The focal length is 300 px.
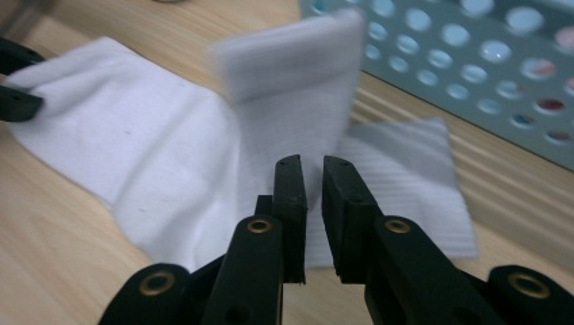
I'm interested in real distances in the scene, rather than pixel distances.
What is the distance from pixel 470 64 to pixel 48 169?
0.23m

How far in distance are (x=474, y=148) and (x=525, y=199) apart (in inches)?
1.32

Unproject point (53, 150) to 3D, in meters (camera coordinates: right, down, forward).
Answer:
(-0.142, -0.007, 0.178)

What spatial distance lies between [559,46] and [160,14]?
212 millimetres

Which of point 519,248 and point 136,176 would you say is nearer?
point 519,248

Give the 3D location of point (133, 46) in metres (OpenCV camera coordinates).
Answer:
(-0.101, -0.076, 0.194)

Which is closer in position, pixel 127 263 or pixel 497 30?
pixel 497 30

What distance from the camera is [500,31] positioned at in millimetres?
99

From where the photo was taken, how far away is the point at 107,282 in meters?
0.15

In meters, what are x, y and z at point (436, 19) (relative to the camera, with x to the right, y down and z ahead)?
(0.056, -0.053, 0.109)

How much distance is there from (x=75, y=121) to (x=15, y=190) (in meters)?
0.05

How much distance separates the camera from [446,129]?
157 millimetres

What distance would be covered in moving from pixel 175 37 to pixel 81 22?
0.241 ft

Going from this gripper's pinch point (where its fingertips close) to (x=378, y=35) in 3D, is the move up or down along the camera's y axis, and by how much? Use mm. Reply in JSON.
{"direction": "up", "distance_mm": 63}

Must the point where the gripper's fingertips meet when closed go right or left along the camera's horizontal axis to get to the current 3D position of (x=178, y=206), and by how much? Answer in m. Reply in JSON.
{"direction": "left", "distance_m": 0.068}

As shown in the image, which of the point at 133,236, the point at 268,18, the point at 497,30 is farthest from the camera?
the point at 268,18

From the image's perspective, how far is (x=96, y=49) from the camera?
0.636 feet

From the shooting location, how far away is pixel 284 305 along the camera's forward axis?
0.14 m

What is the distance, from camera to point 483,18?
9.8 cm

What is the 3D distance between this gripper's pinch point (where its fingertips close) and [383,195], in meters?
0.06

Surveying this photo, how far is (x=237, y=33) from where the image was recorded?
187mm

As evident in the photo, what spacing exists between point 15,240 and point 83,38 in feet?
0.44

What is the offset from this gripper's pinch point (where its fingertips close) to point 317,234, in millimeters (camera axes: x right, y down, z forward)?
(5, 27, 22)

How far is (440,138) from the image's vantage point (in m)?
0.16

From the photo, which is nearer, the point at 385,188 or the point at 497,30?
the point at 497,30

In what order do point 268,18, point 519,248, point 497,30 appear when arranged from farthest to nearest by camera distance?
point 268,18
point 519,248
point 497,30

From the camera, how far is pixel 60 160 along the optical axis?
176mm
